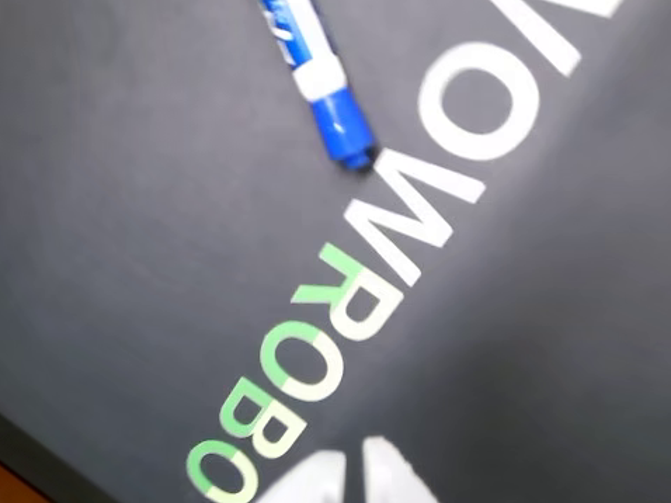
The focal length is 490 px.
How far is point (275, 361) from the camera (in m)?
0.226
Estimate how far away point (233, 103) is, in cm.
19.7
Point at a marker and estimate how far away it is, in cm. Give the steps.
Position in the image: (287, 23)
Edge pixels: (274, 35), (316, 15)
Size in pixels = sqrt((316 - 274)**2 + (35 - 15)**2) = 47 px
True size ~ 1.6 cm
Distance = focal length * true size / size in pixels = 490 * 1.6 / 47 = 16.7 cm
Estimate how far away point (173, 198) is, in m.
0.216
